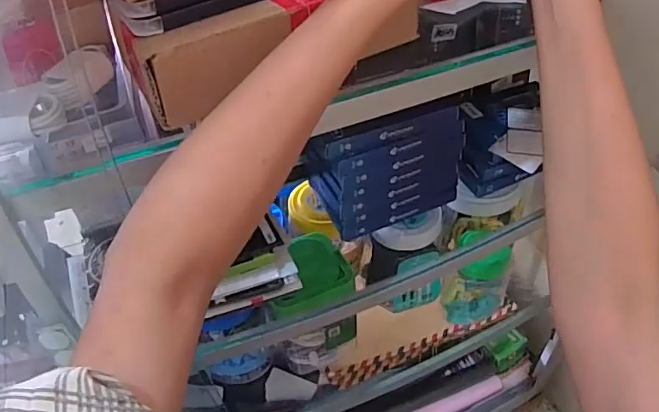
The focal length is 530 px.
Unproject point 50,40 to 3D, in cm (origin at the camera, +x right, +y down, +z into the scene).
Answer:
(-21.9, -11.8, 35.3)

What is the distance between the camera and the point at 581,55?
0.273 meters

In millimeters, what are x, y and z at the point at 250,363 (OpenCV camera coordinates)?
(-98, 204, 645)

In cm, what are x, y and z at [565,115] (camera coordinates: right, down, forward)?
(13.6, -4.7, 27.9)

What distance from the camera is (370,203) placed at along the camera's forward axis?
0.523 m

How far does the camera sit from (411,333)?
2.820ft

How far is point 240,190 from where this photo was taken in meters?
0.252

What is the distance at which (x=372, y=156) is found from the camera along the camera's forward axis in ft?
1.596

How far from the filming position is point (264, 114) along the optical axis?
10.08 inches

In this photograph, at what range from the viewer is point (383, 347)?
834mm

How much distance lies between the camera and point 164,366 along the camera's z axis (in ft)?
0.733

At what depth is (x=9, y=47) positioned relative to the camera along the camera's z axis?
0.340 meters
